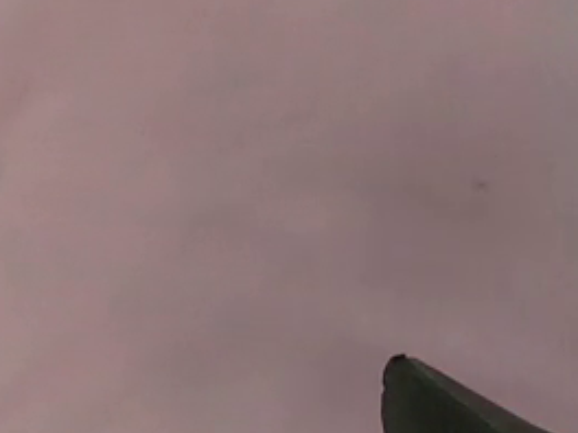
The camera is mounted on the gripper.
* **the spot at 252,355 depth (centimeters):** 25.0
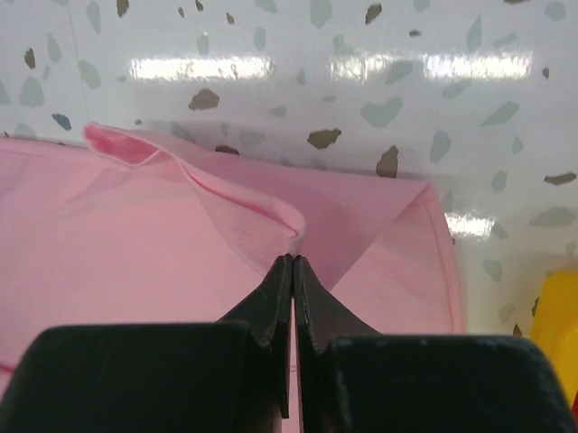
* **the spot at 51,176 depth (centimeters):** 25.7
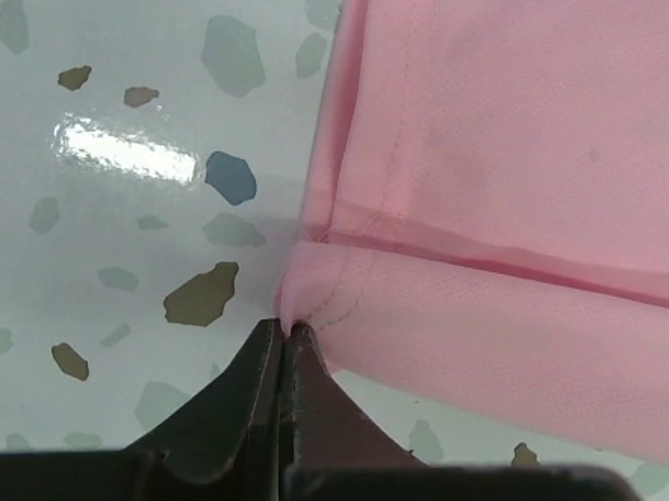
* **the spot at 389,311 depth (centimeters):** 16.8
